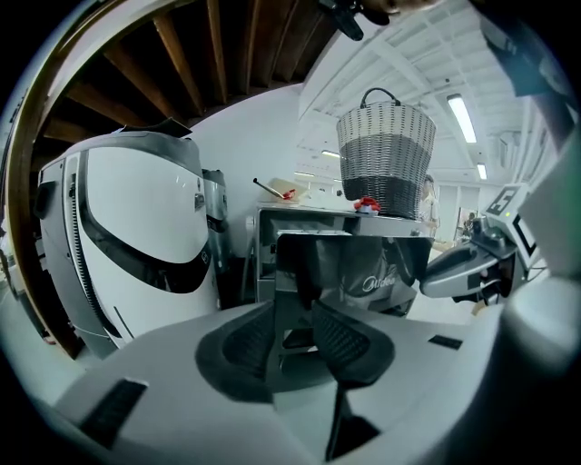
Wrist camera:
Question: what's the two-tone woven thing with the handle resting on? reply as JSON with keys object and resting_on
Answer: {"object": "woven basket", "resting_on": "grey cabinet or machine top"}

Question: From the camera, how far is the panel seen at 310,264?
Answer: Looks like 4.0 inches.

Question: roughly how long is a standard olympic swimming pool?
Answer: 50 metres

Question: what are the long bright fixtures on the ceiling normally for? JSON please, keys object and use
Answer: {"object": "ceiling strip lights", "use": "lighting the room"}

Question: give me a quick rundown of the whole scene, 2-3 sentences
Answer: A fisheye wrist view of a bright indoor workspace with a white ceiling and strip lights, plus dark wooden beams at upper left. Dark gripper fingers sit at the bottom centre, with a big white and black rounded machine on the left and other equipment on the right. Further back there's a grey unit with items on top and a person partly visible behind it.

